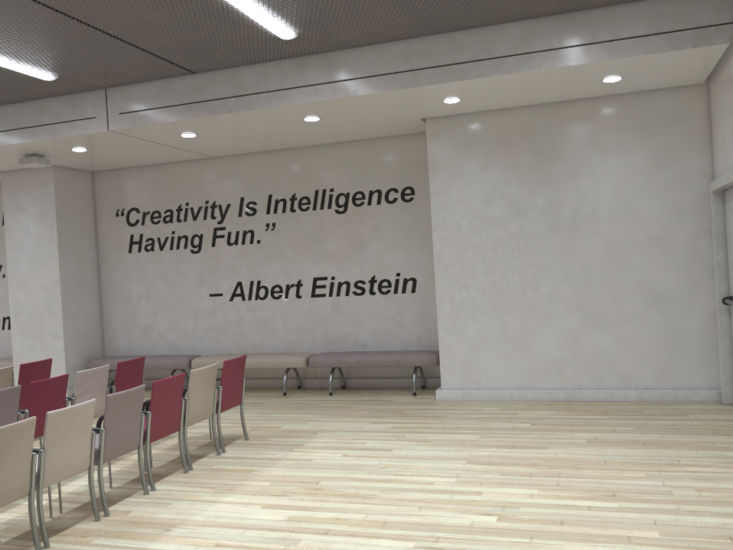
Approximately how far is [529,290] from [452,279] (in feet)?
3.06

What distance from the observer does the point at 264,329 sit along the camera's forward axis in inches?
399

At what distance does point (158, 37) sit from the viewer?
645 centimetres

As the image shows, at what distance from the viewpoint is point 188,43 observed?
262 inches

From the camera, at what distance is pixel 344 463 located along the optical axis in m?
5.98

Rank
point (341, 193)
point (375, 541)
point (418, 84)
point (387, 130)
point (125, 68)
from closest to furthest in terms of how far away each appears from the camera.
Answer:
point (375, 541) → point (418, 84) → point (125, 68) → point (387, 130) → point (341, 193)

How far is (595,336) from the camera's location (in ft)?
25.7

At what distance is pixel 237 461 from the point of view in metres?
6.25

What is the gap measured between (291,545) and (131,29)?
15.4 feet

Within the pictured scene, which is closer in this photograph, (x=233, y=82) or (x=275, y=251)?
(x=233, y=82)

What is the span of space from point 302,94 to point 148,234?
4611 mm

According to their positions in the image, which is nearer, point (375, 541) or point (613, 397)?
point (375, 541)

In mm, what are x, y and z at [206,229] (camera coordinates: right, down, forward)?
(-2450, -691, 10404)

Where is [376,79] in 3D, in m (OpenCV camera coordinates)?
(0.10, -2.01, 6.99)

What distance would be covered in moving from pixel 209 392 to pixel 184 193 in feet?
16.2

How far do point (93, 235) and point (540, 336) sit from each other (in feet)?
23.7

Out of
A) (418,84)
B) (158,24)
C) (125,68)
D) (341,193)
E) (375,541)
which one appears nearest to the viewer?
(375,541)

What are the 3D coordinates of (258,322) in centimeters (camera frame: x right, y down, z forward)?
(-162, 71, 1017)

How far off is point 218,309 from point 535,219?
5.02 meters

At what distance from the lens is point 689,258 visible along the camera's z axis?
751 centimetres

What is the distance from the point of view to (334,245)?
975 cm

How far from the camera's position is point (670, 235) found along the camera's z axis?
7.56 meters

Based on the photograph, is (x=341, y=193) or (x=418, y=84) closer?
(x=418, y=84)
